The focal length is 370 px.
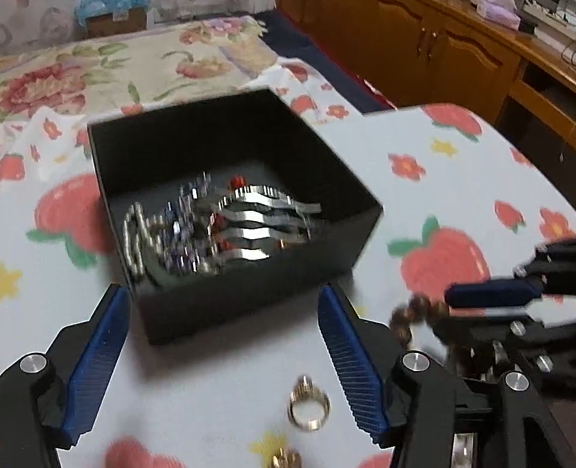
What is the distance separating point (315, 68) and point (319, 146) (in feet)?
2.972

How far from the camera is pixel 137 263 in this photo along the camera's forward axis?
7.73 inches

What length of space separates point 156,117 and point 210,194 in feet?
0.204

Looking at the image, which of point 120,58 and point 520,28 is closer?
point 120,58

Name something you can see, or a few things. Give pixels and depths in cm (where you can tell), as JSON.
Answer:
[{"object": "black open box", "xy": [262, 293], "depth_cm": 18.5}, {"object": "floral cover", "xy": [58, 80], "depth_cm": 82.2}, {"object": "brown wooden bead bracelet", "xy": [419, 311]}]

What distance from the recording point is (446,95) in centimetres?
127.6

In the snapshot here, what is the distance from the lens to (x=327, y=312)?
0.115 m

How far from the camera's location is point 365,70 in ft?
5.228

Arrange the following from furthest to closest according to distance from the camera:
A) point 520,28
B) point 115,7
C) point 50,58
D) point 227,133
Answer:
point 115,7
point 520,28
point 50,58
point 227,133

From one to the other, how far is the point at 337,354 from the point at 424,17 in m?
1.498

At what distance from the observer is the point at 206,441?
0.152 m

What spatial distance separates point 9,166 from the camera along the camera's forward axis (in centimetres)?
47.7

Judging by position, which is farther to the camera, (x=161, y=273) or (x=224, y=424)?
(x=161, y=273)

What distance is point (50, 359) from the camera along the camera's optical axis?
73 millimetres

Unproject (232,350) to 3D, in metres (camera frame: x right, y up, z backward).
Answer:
(-0.027, -0.061, -0.184)

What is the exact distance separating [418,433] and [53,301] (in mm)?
196

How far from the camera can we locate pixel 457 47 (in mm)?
1142

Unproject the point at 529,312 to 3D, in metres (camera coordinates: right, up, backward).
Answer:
(0.181, -0.061, -0.228)
